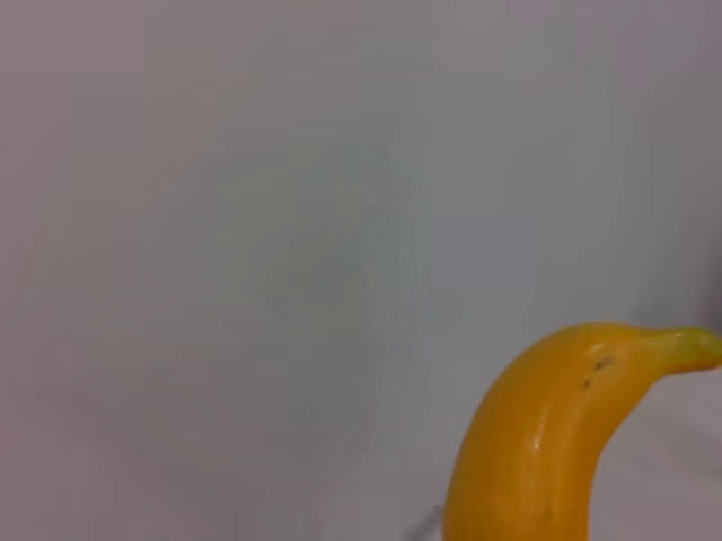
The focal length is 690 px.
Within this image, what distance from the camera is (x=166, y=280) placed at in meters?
0.289

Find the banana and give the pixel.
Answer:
(553, 433)

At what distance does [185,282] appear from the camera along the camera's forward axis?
295 millimetres
